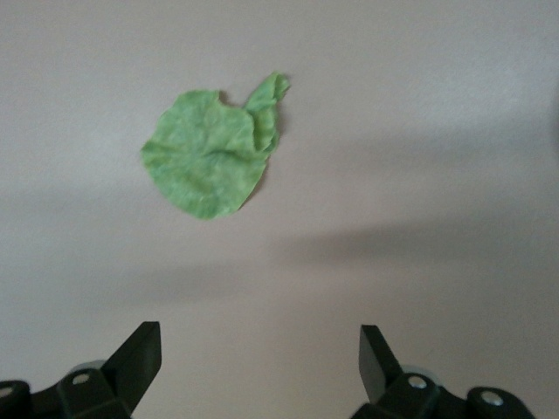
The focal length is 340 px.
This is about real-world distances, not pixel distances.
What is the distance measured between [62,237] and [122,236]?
62 mm

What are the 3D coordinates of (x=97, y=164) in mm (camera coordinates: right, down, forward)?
(-172, -45, 313)

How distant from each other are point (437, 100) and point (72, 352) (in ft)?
1.424

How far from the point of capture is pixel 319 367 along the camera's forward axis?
1.117 feet

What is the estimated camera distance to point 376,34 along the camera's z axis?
0.911ft

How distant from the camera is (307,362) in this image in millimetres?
340

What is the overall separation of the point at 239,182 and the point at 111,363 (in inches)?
8.17

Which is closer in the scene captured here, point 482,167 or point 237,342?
point 482,167

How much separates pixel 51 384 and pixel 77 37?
354mm

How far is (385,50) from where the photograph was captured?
0.917 ft

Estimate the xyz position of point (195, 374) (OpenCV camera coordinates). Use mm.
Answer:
(-91, 168, 351)

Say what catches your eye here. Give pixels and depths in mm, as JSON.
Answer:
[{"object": "lettuce", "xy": [210, 157], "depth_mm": 304}]

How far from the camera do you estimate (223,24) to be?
0.930 feet

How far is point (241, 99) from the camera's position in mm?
295

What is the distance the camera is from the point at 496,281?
0.312 m

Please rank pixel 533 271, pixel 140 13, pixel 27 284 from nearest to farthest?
pixel 140 13, pixel 533 271, pixel 27 284

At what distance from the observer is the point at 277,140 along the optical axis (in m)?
0.299

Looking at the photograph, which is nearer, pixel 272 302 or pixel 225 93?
pixel 225 93
